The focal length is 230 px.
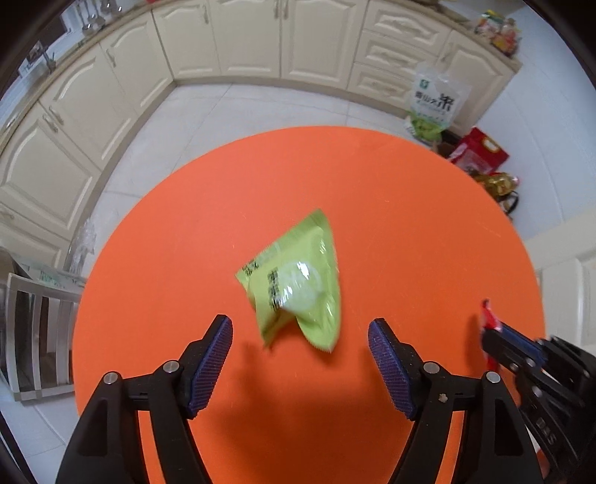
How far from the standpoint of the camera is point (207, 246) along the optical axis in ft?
0.59

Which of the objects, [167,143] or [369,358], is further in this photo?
[167,143]

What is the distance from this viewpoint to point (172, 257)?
0.17m

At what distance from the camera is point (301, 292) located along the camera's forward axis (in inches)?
5.26

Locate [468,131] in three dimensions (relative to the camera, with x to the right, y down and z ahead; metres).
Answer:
(1.034, -0.781, 0.965)

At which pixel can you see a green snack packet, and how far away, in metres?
(294, 283), 0.136 metres

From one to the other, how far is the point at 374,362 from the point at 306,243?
0.10 meters

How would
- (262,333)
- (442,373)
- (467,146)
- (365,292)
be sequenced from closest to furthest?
(442,373), (262,333), (365,292), (467,146)

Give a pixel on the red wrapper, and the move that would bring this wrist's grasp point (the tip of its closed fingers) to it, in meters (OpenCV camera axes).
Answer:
[488,317], offset (0.154, 0.011, 0.006)

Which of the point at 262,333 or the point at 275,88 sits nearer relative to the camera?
the point at 262,333

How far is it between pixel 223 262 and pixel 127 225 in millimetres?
114

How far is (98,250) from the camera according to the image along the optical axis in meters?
0.87

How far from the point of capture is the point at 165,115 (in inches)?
42.84

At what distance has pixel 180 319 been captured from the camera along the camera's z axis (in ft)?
0.53

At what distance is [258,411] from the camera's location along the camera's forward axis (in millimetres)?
147

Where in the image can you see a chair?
(34,335)

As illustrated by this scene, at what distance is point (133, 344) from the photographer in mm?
154

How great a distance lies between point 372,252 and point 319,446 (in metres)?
0.17

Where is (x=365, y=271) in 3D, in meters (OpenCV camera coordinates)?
(0.053, 0.009, 0.178)

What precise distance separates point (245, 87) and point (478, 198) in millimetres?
1515
